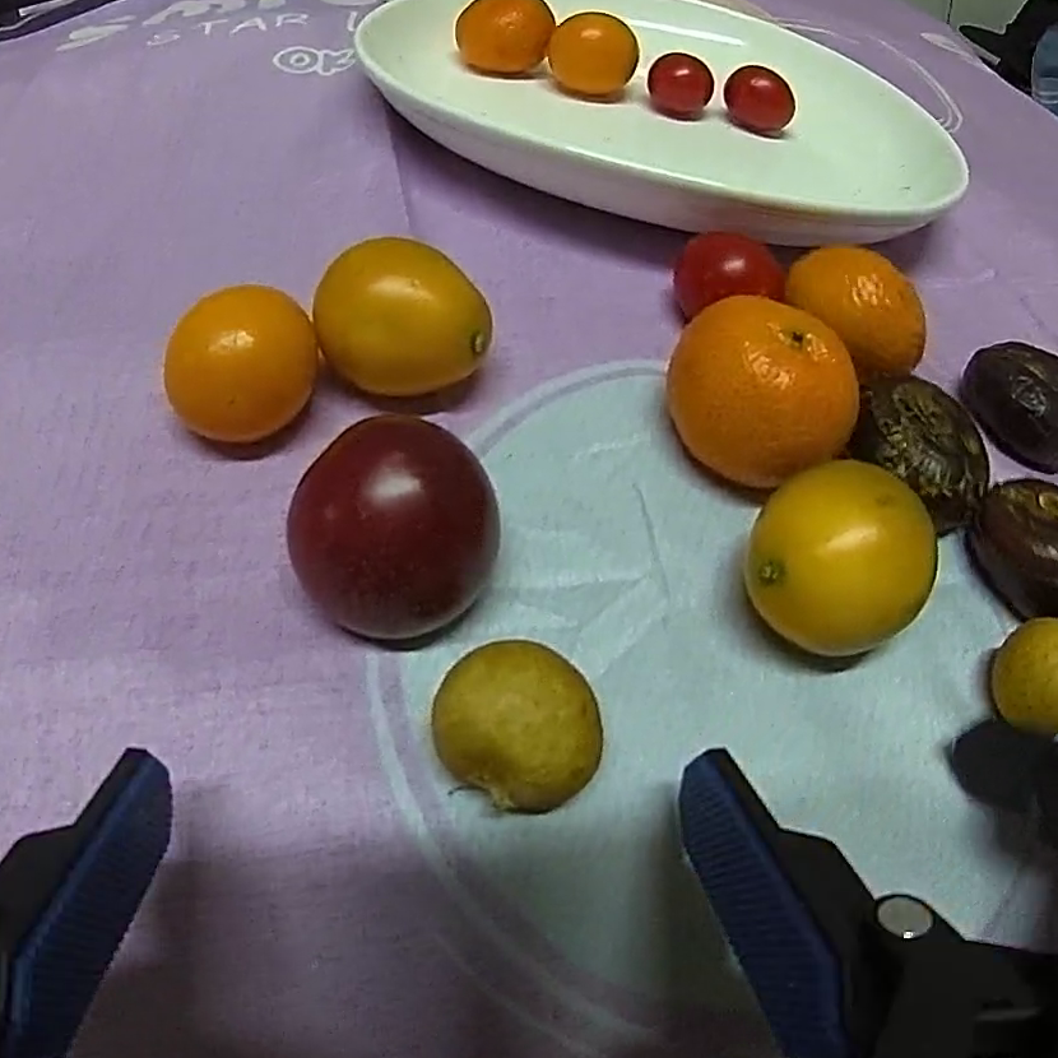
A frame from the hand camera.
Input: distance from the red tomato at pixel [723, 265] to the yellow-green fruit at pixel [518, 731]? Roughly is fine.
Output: 0.14 m
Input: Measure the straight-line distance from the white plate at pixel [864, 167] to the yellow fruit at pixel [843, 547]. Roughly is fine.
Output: 0.24 m
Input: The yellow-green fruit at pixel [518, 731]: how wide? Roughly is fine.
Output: 0.03 m
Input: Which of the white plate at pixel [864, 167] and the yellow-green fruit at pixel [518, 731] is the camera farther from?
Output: the white plate
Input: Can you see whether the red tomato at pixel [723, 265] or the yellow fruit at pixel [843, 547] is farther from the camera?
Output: the red tomato
